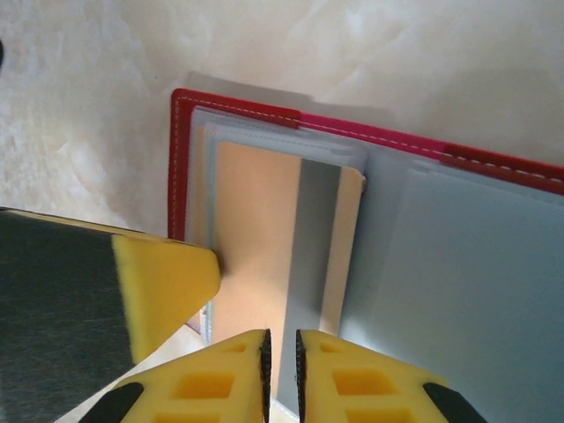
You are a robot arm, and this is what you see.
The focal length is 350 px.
Work out how far point (68, 148) is from the camera's viewpoint. I need it in centimeters. Format: JSON

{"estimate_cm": 22.7}

Work out how far the beige card at (256, 229) is from the camera's viewpoint. I need it in centimeters. Format: JSON

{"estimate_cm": 11.6}

Work out how far point (366, 104) is from the camera's viewpoint. I need it in centimeters. Format: JSON

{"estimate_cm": 9.6}

Work out how far point (353, 97) is from the camera's viewpoint. I need it in centimeters. Format: JSON

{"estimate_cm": 9.8}

Work out how far point (459, 114) is from the camera's viewpoint. I need it in centimeters. Format: JSON

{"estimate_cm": 8.2}

